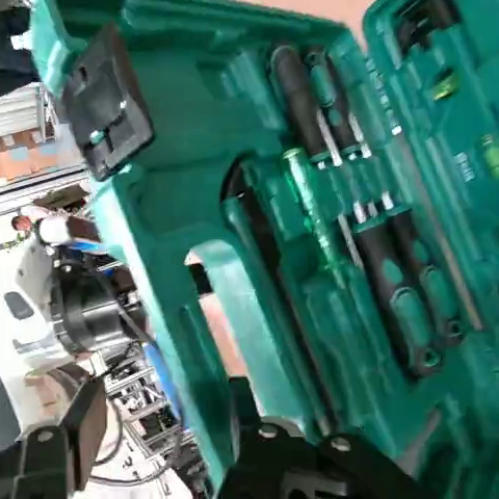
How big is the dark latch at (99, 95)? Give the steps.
Real size ≈ 4.4 cm
Opposite edges: (84, 51), (124, 163)
Size in the image = √((124 - 84)² + (163 - 51)²) = 119 px
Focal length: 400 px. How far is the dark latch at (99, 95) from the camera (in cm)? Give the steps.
Depth = focal length × real size / size in the image = 400 × 4.4 / 119 = 14.8 cm
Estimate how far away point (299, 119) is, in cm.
22.2
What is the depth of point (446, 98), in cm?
27.2
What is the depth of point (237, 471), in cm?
8.3
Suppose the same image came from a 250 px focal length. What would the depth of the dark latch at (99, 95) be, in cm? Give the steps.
Depth = focal length × real size / size in the image = 250 × 4.4 / 119 = 9.2 cm
